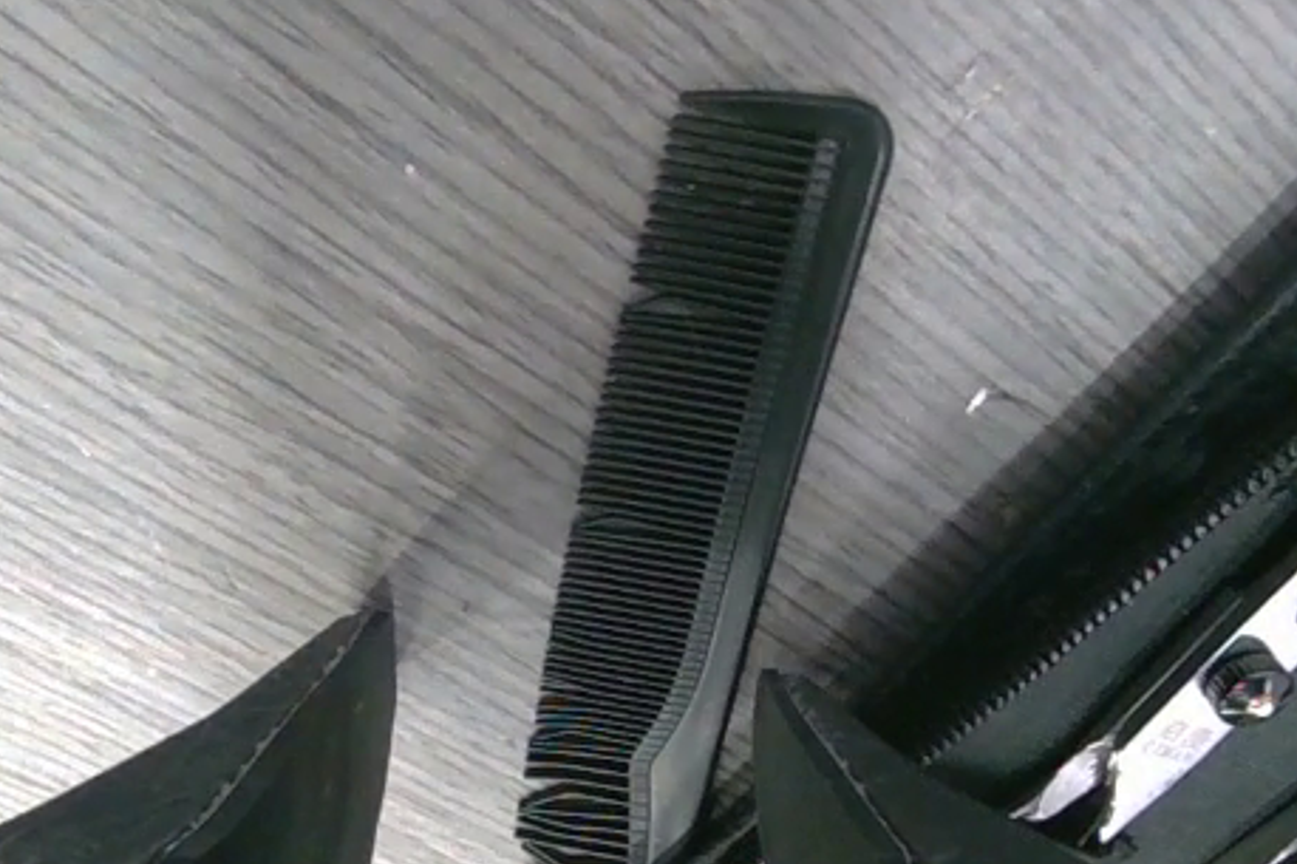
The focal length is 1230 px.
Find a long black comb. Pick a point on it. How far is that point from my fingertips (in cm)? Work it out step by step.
Where the fingertips would meet: pixel (562, 693), depth ≈ 14.9 cm
Long black comb: pixel (777, 160), depth ≈ 11.6 cm
Ahead = object depth − fingertip depth = 11.6 − 14.9 = -3.3 cm
Right of the fingertips ≈ 2.1 cm
Down from the fingertips ≈ -5.4 cm
Distance = √(ahead² + right² + down²) = √((-3.3)² + 2.1² + (-5.4)²) = 6.7 cm
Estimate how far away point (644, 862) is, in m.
0.171
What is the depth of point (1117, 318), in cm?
12.7
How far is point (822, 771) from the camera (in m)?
0.108
